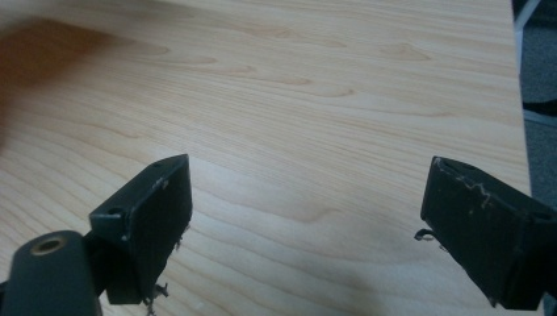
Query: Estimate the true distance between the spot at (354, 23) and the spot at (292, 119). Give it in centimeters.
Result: 14.3 centimeters
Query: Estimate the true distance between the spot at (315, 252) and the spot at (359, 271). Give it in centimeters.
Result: 2.1 centimeters
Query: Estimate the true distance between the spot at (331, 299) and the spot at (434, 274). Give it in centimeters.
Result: 4.8 centimeters
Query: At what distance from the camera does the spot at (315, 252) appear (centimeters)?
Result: 13.7 centimeters
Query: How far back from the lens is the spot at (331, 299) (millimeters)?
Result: 124 millimeters
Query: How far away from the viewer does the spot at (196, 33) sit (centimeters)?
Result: 27.2 centimeters
